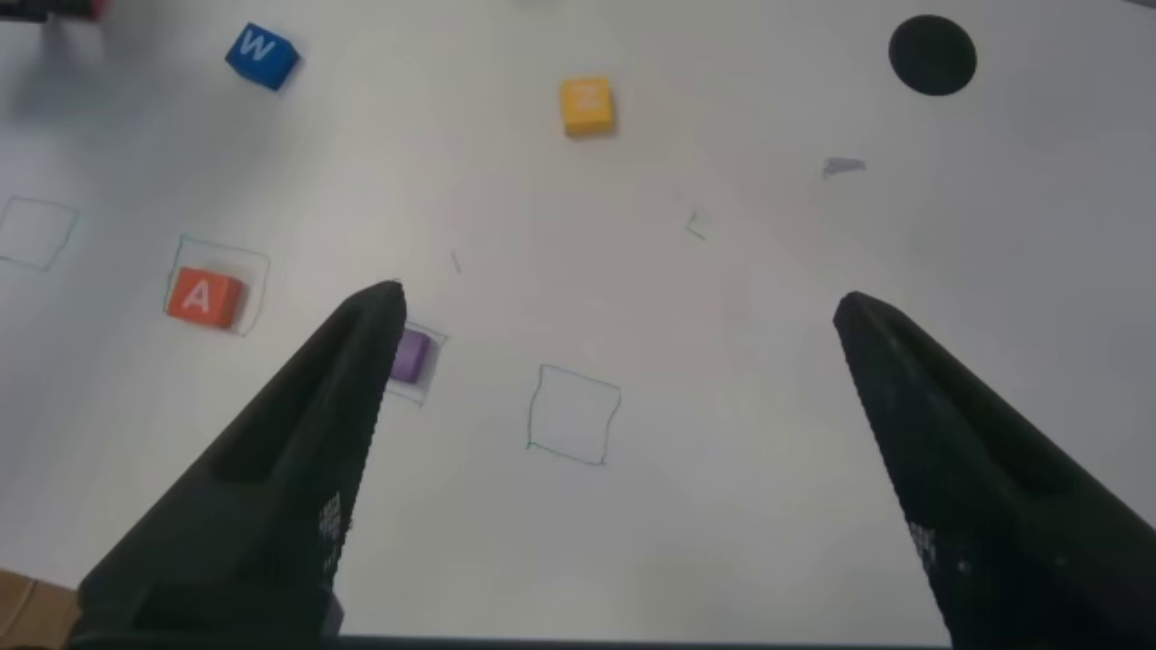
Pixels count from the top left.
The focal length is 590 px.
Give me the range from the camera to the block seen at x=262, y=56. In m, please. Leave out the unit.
0.356
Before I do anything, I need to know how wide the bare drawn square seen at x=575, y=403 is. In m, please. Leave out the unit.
0.047
